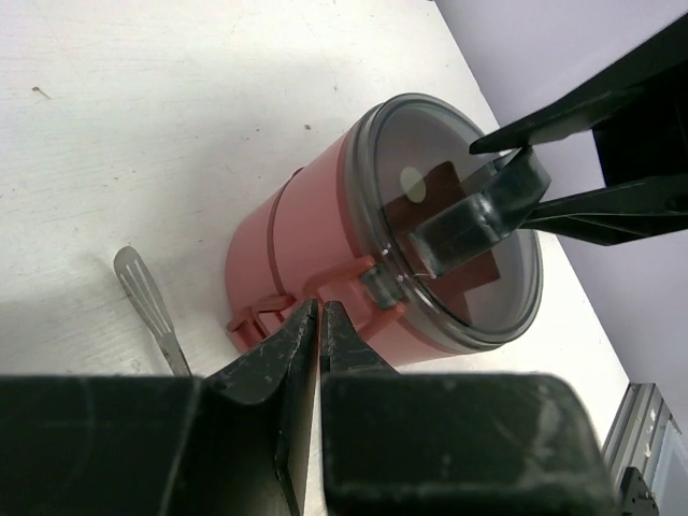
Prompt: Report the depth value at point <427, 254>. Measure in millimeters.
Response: approximately 171 millimeters

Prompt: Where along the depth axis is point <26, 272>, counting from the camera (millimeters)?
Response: approximately 224 millimeters

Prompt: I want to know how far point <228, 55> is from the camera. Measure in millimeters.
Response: approximately 359 millimeters

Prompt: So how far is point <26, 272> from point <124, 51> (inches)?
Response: approximately 6.9 inches

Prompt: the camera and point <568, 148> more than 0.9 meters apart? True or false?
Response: false

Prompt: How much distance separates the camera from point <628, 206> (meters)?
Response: approximately 0.183 meters

